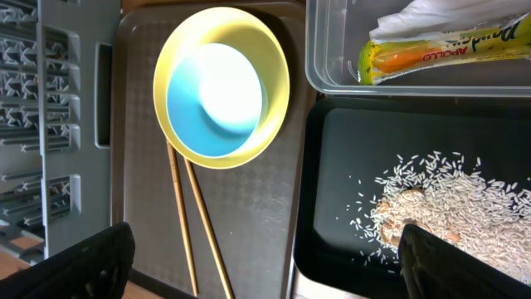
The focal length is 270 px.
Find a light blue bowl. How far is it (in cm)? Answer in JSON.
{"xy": [214, 88], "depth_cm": 33.5}
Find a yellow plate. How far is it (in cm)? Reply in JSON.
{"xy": [227, 26], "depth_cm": 31.3}
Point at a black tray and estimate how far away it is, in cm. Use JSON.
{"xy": [362, 129], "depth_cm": 27.5}
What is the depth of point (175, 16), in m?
0.35
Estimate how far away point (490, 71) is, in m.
0.23
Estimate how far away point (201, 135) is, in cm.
32.4
